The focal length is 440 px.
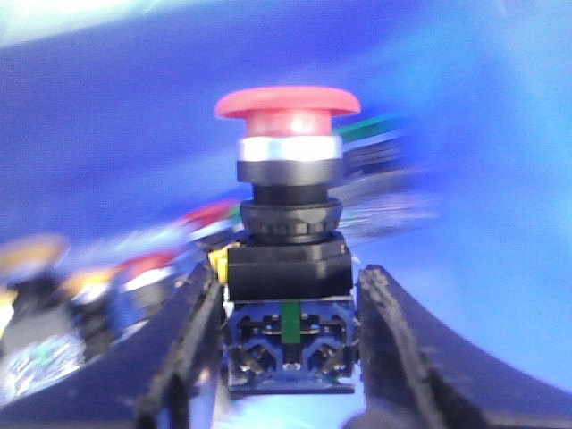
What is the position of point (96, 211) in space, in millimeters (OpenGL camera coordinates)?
(-142, -13, -328)

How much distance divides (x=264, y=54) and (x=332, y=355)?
17.1 cm

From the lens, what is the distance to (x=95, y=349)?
0.899 feet

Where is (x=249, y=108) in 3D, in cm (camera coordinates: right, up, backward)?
(-0.9, 2.1, -10.7)

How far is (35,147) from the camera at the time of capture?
250 mm

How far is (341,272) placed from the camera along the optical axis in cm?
11.0

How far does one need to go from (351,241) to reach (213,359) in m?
0.227

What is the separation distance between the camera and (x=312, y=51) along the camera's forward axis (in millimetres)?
243

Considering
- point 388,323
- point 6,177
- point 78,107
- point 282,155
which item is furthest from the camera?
point 6,177

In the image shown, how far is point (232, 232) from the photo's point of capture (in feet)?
1.009

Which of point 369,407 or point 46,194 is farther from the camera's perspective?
point 46,194

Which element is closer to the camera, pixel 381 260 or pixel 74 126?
pixel 74 126

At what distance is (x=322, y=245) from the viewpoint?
0.108 meters

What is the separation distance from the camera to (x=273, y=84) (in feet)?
0.856

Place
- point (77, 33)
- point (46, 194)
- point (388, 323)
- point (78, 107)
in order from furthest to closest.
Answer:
1. point (46, 194)
2. point (78, 107)
3. point (77, 33)
4. point (388, 323)

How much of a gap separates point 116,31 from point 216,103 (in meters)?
0.079

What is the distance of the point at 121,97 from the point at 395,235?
197 mm

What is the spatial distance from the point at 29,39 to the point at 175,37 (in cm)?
6.0

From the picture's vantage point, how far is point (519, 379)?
0.214 feet

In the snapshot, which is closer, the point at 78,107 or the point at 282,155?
the point at 282,155

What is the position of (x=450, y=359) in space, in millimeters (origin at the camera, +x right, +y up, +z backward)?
(26, -26, -71)

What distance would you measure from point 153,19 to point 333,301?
15.0 centimetres

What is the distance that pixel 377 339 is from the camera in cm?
9.5
